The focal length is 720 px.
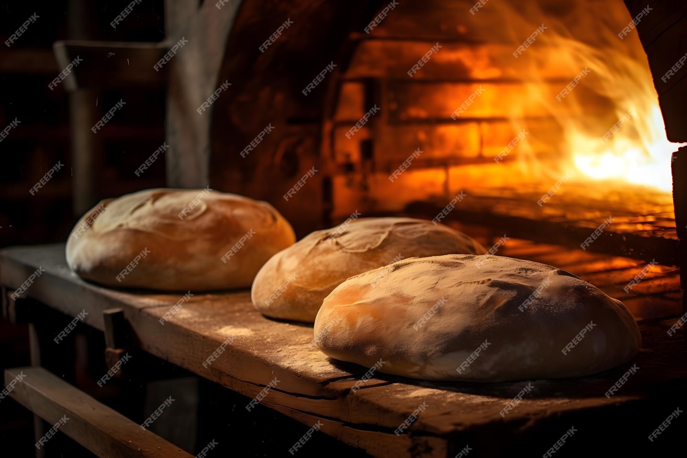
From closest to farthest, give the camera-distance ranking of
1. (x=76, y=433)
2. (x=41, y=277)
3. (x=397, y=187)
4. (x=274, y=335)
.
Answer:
(x=274, y=335), (x=76, y=433), (x=41, y=277), (x=397, y=187)

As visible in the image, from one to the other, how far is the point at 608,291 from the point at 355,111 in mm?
1916

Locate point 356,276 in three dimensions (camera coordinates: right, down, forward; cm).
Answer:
(4, 14, 206)

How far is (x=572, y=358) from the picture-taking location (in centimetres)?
165

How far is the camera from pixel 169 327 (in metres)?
2.42

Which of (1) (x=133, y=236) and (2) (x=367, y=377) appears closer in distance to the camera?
(2) (x=367, y=377)

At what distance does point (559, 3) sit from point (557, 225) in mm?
1425

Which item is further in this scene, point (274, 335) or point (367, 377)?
point (274, 335)

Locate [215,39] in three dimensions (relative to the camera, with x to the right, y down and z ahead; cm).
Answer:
(-65, -96, 366)

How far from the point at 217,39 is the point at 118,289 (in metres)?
1.42

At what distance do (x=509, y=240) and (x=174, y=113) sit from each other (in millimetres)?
2008

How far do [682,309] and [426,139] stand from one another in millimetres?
2088

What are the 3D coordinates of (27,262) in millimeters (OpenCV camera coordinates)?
(-1554, 167, 3545)

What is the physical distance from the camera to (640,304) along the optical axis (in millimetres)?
2270

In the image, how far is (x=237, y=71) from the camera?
3.70 meters

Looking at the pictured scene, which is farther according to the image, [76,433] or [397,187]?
[397,187]

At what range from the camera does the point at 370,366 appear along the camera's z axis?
1.77 m

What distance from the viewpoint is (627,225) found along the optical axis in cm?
244

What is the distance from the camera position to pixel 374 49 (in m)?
3.80

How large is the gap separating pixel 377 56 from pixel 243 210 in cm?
127

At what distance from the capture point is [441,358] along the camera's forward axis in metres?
1.64

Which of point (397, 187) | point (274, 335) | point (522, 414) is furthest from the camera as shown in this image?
point (397, 187)

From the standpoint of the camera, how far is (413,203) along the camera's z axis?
3.97 m
